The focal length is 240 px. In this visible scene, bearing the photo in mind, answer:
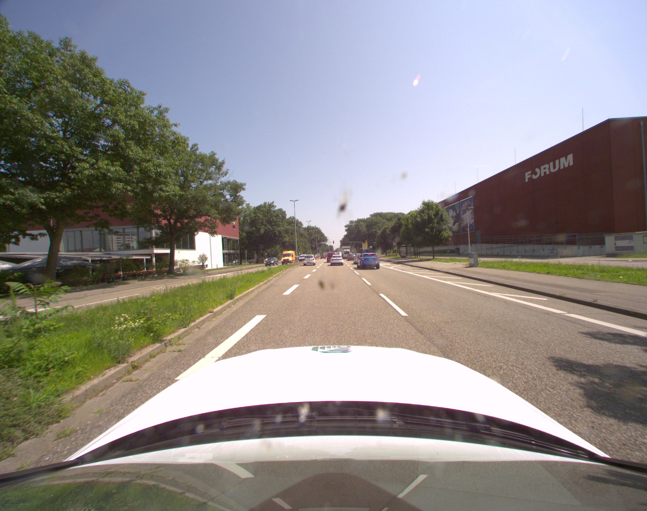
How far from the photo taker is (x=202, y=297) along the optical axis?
6861 mm

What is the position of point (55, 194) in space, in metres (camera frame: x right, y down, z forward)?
(-15.27, -3.26, 13.54)

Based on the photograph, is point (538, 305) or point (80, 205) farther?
point (80, 205)

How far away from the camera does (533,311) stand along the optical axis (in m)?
5.95

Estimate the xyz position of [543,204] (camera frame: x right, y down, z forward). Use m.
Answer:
(25.69, -5.87, 28.90)

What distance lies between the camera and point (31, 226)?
536 inches

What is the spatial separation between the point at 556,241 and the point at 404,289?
87.2 feet

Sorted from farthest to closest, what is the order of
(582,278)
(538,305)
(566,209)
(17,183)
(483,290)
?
(566,209) → (17,183) → (582,278) → (483,290) → (538,305)

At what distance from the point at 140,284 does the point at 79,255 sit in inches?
701

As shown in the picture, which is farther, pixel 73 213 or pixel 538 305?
pixel 73 213

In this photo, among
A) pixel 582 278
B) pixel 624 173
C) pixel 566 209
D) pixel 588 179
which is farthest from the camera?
pixel 566 209

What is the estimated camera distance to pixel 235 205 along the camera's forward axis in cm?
3040

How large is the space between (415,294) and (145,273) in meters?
33.0

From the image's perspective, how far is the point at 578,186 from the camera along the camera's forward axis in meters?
24.6

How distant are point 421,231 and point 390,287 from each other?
2399 cm

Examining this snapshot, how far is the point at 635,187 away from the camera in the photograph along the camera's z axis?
21617 mm

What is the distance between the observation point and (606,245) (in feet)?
64.6

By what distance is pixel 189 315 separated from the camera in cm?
513

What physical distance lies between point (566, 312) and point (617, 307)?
1.26m

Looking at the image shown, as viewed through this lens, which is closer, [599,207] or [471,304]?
[471,304]

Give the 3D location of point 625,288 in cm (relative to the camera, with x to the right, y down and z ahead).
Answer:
(920, 104, 749)

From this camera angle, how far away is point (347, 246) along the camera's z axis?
7438 centimetres

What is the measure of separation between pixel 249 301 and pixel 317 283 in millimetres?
5243
